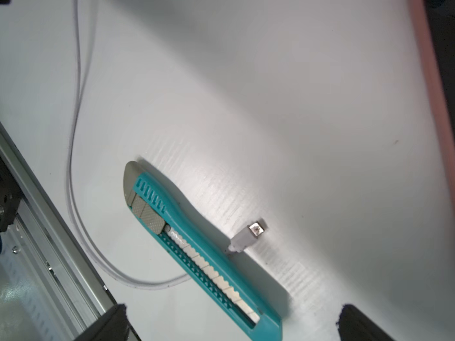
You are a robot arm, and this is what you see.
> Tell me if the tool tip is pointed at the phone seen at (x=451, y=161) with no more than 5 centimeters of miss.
Nope.
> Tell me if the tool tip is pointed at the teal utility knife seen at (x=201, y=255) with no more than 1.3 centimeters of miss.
Nope.
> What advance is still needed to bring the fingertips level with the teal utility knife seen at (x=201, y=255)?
Approximately 2.1 inches.
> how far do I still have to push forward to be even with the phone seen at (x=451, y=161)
Close to 1.2 inches.
